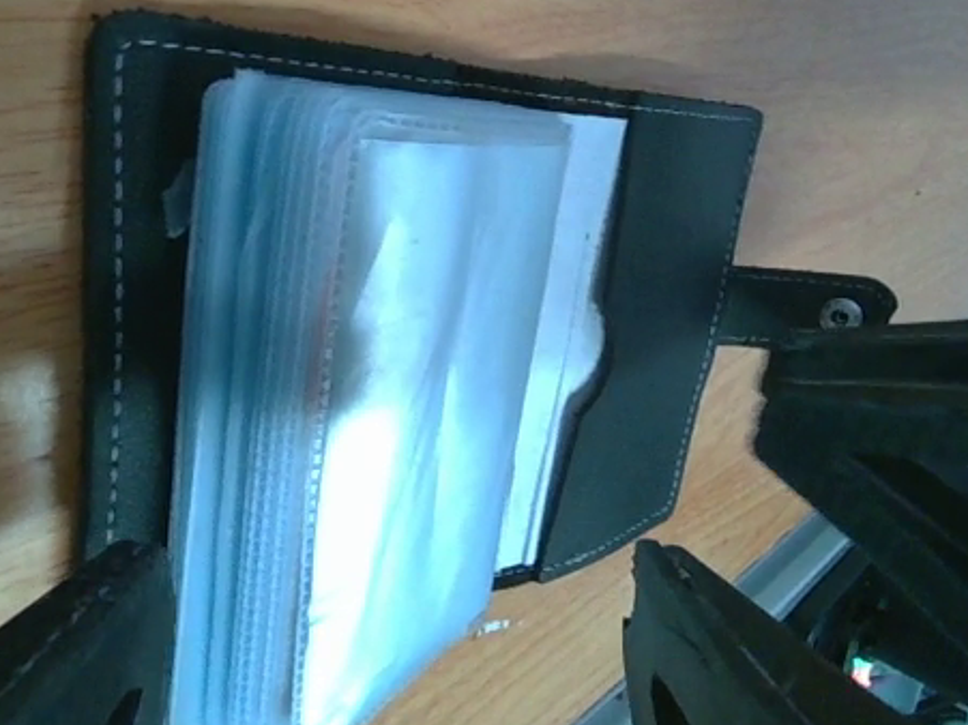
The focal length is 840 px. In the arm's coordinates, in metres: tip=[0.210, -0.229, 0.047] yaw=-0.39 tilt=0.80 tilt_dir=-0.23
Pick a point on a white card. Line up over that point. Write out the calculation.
White card: pixel (582, 322)
Where the gripper would land: (285, 513)
Offset right in the picture: about 0.079 m
Offset up in the picture: about 0.003 m
Picture right, in the arm's axes = (cos(yaw), sin(yaw)) = (cos(-0.39), sin(-0.39)) = (0.925, -0.380)
Picture up, in the arm's axes = (-sin(yaw), cos(yaw)) = (0.380, 0.925)
Move = offset right * picture right + offset up * picture up = 0.079 * (0.925, -0.380) + 0.003 * (0.380, 0.925) = (0.074, -0.027) m
Target = tip + move = (0.210, -0.229) + (0.074, -0.027) = (0.284, -0.256) m
Length of the move = sqrt(0.074^2 + (-0.027)^2) = 0.079 m
Already lined up (within 0.02 m)? 0.079 >= 0.02, so no
